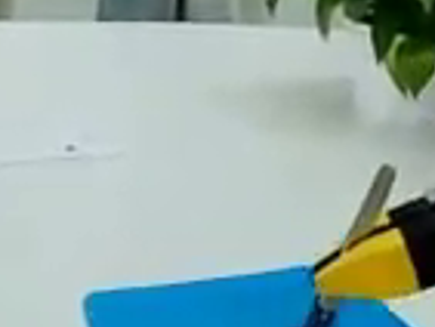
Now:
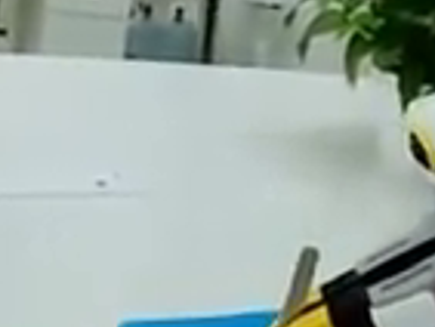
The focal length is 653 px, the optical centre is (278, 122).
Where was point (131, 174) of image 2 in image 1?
[101, 137]
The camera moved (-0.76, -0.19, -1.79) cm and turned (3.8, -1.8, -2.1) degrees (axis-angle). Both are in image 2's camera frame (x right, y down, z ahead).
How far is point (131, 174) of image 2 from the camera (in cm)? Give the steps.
In image 1: (101, 137)
Lens distortion: too large to triangulate
Depth ≈ 69.1 cm
